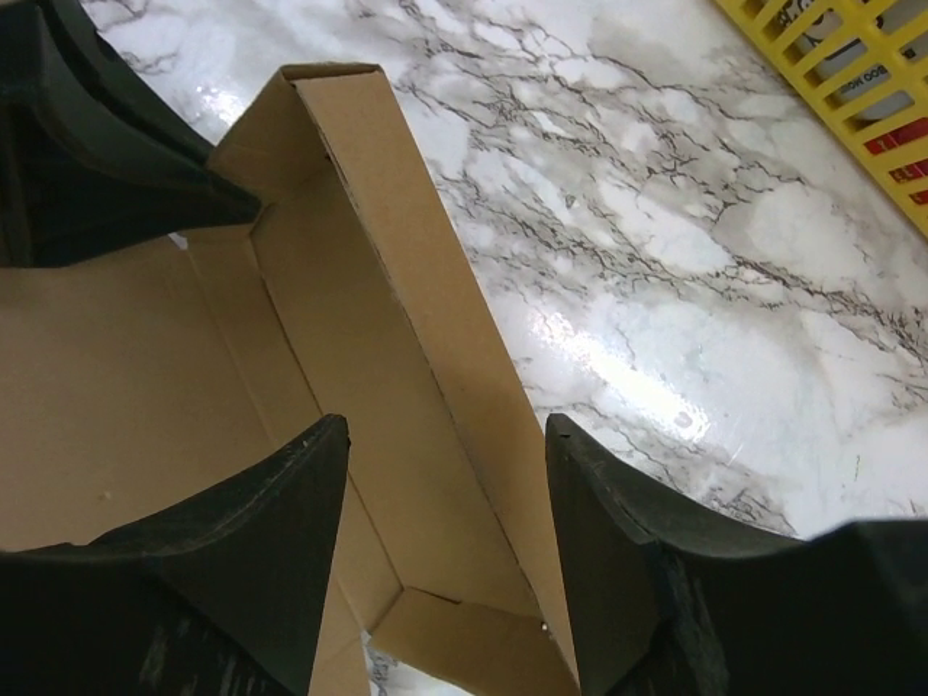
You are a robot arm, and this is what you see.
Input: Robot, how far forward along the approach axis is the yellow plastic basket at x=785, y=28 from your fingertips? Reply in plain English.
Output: Something like 18.5 centimeters.
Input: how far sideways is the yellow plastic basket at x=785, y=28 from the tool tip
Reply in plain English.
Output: For the yellow plastic basket at x=785, y=28: 14.6 centimeters to the right.
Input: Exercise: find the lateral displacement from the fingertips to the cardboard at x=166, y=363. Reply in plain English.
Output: That's 11.8 centimeters to the left.
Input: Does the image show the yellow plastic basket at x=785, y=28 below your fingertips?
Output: No.
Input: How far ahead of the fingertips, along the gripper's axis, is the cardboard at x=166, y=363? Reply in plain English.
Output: About 6.6 centimeters along the axis.
